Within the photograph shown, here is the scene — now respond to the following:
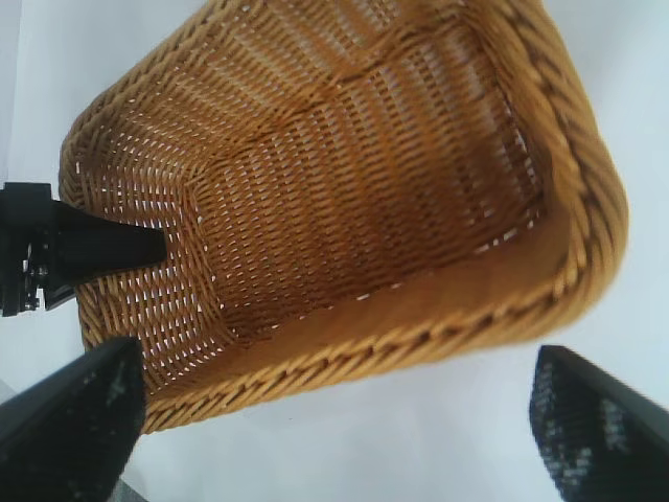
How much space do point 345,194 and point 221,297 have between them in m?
0.127

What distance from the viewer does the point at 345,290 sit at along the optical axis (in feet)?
1.108

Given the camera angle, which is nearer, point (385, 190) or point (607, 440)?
point (607, 440)

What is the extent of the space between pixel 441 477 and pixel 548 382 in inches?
9.49

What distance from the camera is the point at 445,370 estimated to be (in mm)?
319

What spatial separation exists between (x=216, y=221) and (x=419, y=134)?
168 millimetres

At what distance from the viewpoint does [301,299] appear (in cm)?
35.8

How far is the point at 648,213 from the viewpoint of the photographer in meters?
0.257

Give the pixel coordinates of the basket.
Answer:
[418,339]

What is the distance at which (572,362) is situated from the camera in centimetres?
10.8

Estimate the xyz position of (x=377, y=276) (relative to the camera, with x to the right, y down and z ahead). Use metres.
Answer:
(0.022, 0.020, 0.325)

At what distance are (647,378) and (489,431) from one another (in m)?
0.089

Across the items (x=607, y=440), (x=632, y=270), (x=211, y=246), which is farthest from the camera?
(x=211, y=246)

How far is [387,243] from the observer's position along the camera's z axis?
0.321 metres

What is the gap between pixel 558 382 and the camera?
0.108 m

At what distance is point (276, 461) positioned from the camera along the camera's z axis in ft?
1.327

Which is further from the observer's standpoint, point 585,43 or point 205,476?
point 205,476

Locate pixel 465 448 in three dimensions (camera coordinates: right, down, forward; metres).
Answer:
(0.073, 0.120, 0.315)
